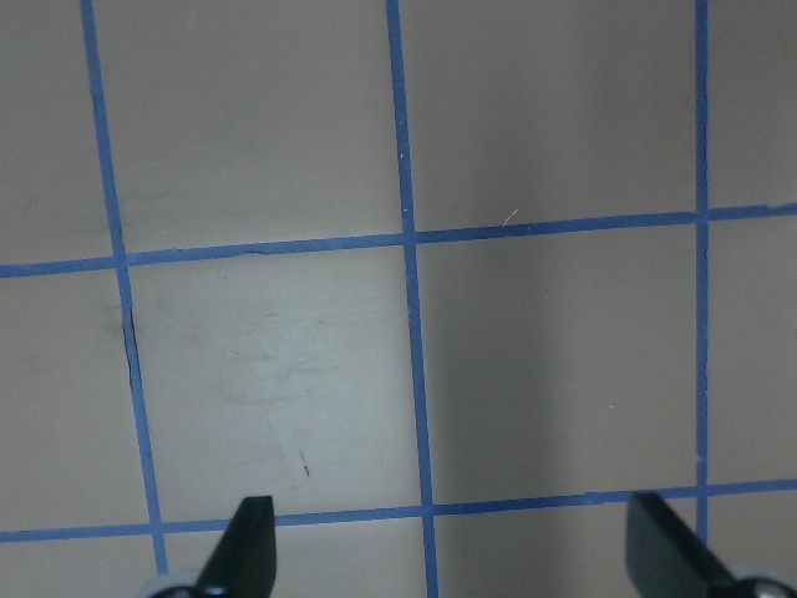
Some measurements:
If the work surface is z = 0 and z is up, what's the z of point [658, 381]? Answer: 0.0 cm.
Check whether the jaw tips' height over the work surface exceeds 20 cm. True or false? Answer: True.
